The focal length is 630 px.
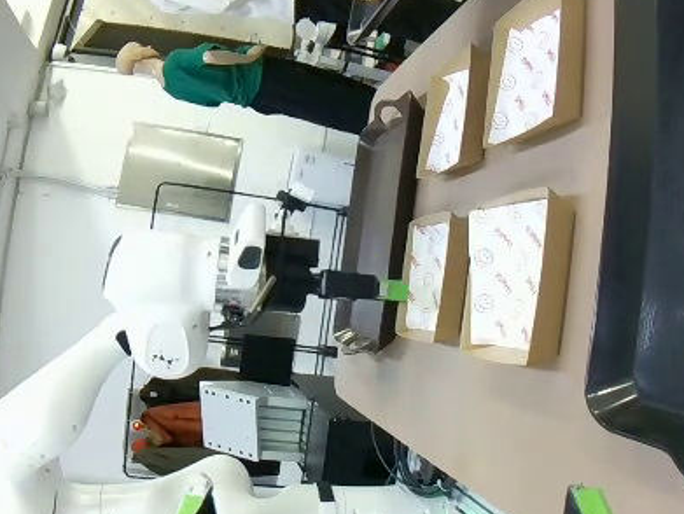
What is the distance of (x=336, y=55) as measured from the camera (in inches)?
126.68

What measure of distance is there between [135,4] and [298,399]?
3786mm

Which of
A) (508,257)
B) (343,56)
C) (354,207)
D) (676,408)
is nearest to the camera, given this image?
(676,408)

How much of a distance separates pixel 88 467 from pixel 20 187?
6.788 feet

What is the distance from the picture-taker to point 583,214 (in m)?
0.48

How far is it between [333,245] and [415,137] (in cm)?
364.8

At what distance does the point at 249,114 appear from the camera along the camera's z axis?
176.59 inches

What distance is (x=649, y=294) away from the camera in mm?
380

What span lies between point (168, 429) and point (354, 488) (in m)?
3.14

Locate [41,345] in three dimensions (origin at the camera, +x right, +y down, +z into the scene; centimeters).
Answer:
(-213.3, 57.7, 411.8)

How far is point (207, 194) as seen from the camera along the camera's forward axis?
4.42 m

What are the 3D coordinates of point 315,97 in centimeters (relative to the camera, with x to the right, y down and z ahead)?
(-13.1, -77.8, 302.0)

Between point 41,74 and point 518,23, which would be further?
point 41,74

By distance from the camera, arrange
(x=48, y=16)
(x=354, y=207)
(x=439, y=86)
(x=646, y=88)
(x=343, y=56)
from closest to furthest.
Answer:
(x=646, y=88), (x=439, y=86), (x=354, y=207), (x=343, y=56), (x=48, y=16)

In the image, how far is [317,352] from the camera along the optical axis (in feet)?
14.56

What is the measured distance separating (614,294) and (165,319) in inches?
17.86

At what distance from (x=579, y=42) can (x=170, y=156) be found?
4147 mm

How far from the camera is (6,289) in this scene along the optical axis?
4065 mm

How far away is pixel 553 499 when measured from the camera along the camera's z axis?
455 mm

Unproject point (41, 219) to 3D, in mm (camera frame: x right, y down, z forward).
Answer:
(-2121, -305, 4147)

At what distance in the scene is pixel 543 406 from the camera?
0.49m

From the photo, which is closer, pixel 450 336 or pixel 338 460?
pixel 450 336

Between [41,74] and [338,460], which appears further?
[41,74]
